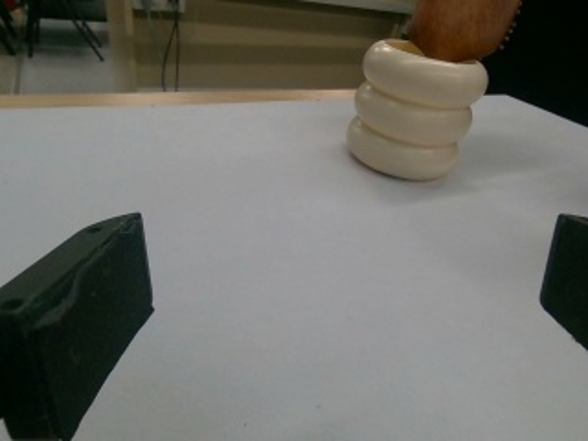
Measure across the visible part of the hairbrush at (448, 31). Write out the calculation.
Actual size ≈ 8.2 cm
Edges: (408, 31), (511, 31)
Size in pixels = 511 - 408 = 103 px
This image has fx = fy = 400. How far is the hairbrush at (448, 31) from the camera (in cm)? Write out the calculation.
Distance = focal length * actual size / size in pixels = 400 * 8.2 / 103 = 31.8 cm
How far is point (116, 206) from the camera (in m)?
0.257
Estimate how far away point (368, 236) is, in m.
0.274
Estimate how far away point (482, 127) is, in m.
0.518
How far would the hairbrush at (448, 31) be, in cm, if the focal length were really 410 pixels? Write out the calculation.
Distance = focal length * actual size / size in pixels = 410 * 8.2 / 103 = 32.6 cm
